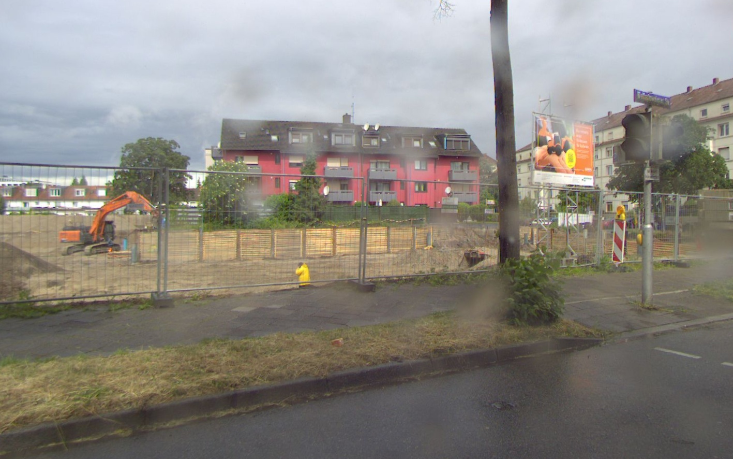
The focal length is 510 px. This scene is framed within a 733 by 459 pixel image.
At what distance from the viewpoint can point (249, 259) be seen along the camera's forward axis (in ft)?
130

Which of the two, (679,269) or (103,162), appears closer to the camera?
(103,162)

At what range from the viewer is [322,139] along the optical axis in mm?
64132

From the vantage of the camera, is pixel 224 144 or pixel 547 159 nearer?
pixel 547 159

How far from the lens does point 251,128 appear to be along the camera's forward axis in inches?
2508

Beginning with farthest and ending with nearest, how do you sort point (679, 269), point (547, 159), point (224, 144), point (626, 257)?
1. point (224, 144)
2. point (547, 159)
3. point (626, 257)
4. point (679, 269)

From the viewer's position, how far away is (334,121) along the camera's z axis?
68243 millimetres

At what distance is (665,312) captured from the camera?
800cm

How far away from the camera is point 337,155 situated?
63.9 metres

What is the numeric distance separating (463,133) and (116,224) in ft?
167

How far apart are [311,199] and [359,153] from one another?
19.3 m

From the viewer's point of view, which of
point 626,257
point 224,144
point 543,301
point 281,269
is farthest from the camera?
point 224,144

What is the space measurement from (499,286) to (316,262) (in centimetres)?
3075

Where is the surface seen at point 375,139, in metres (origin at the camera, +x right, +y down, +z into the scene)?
(1.12, -11.30, 66.21)

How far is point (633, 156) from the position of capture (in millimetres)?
8286

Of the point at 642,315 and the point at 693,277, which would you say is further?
the point at 693,277

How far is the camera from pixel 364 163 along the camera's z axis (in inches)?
2584

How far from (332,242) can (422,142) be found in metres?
26.4

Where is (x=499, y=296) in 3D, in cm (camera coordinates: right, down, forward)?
(172, 82, 658)

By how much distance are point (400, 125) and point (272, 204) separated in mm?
27594

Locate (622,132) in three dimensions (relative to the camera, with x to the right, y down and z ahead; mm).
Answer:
(4224, -1533, 8350)

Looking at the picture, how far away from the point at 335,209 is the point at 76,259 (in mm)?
23509

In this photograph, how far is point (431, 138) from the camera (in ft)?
228
